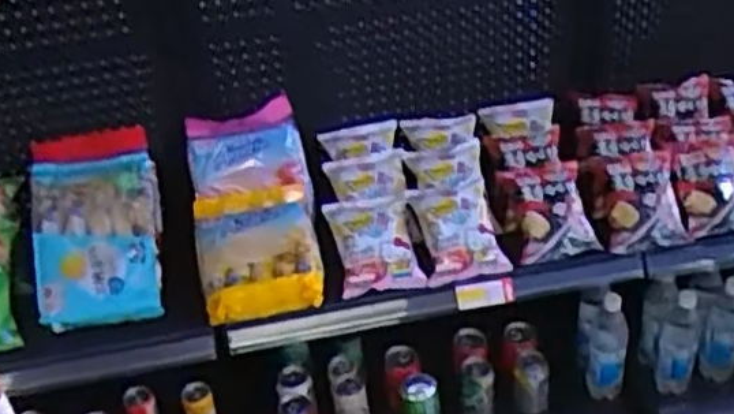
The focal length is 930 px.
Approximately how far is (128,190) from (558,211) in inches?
26.53

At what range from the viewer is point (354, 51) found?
150.9cm

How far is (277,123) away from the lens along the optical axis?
151.8 cm

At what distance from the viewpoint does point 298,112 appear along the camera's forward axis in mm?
1554

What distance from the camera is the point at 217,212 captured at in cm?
150.0

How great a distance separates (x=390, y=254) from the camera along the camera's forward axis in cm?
141.8

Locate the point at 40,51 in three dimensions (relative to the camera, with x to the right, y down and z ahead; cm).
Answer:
(-50.0, -23.8, 147.0)

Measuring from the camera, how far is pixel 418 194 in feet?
4.789

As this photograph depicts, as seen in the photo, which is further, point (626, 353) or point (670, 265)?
point (626, 353)

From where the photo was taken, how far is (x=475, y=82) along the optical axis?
1587 millimetres

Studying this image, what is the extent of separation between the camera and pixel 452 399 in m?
1.630

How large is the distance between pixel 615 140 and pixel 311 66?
50.6cm

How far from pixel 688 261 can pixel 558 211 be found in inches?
8.59

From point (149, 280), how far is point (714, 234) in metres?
0.873

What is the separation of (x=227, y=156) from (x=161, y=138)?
0.399 feet

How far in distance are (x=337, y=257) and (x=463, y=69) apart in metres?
0.392

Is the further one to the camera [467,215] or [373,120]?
[373,120]

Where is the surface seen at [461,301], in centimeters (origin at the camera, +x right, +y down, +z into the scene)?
(14.5, 14.4, 141.0)

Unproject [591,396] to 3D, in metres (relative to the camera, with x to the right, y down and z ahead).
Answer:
(0.393, 0.332, 1.595)

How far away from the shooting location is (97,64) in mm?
1496
